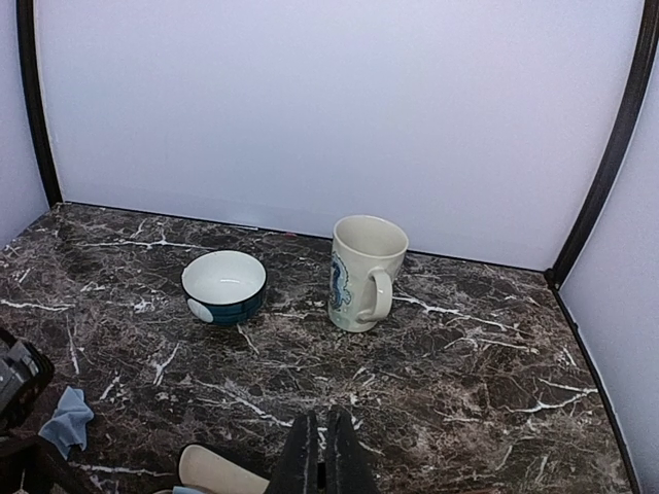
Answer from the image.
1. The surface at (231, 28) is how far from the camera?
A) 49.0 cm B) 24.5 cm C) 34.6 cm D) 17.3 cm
A
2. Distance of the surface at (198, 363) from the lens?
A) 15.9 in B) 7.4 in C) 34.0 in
A
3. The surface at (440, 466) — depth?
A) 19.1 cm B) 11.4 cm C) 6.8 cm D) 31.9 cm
D
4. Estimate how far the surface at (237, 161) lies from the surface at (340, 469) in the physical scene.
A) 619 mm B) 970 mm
A
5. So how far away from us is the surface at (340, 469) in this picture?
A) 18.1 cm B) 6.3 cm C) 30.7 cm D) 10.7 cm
B
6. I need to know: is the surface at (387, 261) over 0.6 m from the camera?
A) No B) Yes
A
